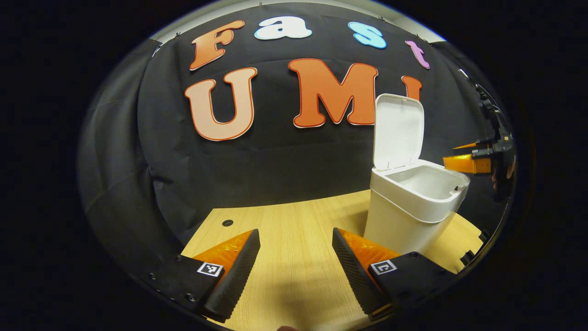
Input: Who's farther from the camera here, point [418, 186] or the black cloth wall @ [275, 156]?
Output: black cloth wall @ [275, 156]
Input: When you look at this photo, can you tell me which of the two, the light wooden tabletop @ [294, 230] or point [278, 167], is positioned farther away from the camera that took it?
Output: point [278, 167]
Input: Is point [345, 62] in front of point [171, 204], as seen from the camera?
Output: Yes.
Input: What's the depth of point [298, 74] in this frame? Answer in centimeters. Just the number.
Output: 44.6
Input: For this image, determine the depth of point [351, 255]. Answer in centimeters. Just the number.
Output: 8.7
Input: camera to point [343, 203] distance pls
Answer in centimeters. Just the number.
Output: 63.6
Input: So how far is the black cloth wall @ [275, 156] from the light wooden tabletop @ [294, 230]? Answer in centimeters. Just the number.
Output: 33.6
